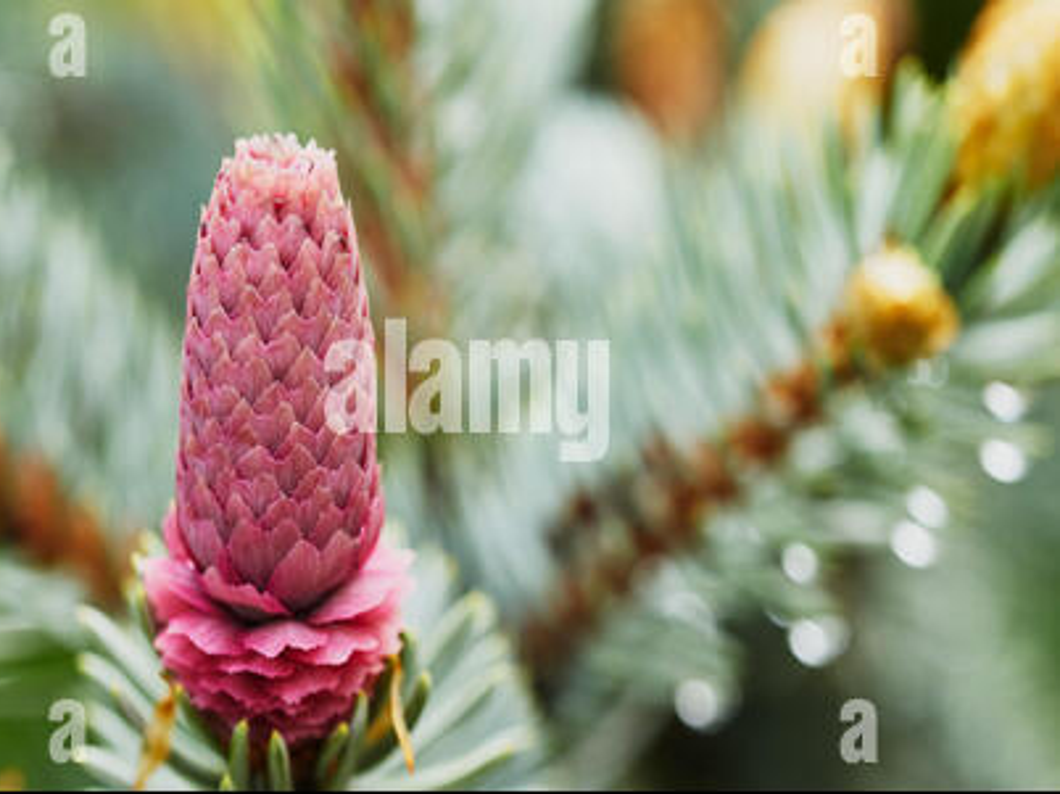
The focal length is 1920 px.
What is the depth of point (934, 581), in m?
0.252
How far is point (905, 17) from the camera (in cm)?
25.6
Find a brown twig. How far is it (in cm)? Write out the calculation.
Location: (718, 465)
Edge pixels: (523, 639), (934, 275)
Size in the image = √((934 - 523)² + (639 - 275)²) = 549 px
Physical size ≈ 5.5 cm
Depth = focal length × physical size / size in the image = 1920 × 5.5 / 549 = 19.2 cm
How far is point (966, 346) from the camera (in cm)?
18.3
